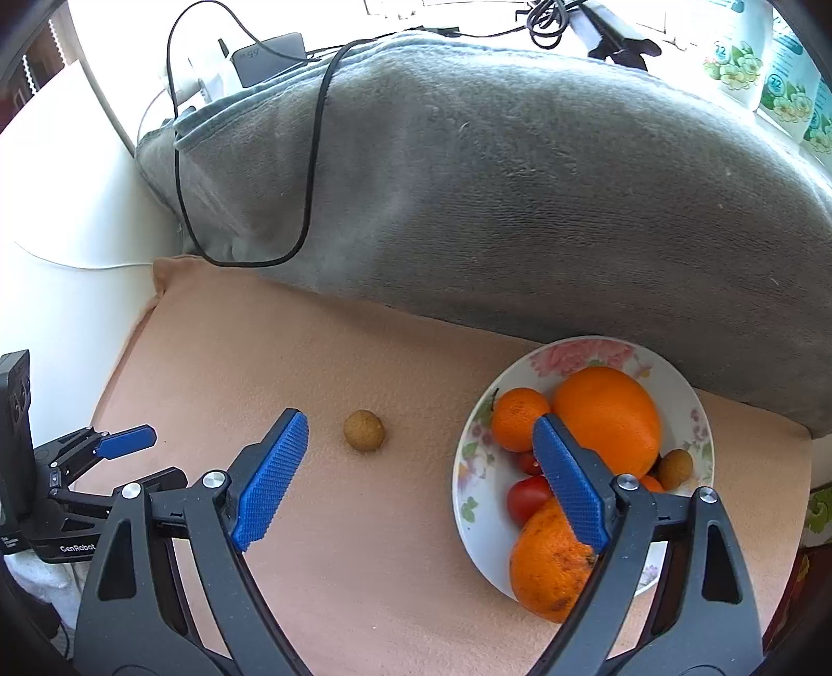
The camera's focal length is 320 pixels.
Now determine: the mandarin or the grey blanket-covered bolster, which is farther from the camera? mandarin
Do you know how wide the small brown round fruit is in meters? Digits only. 0.030
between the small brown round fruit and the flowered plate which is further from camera small brown round fruit
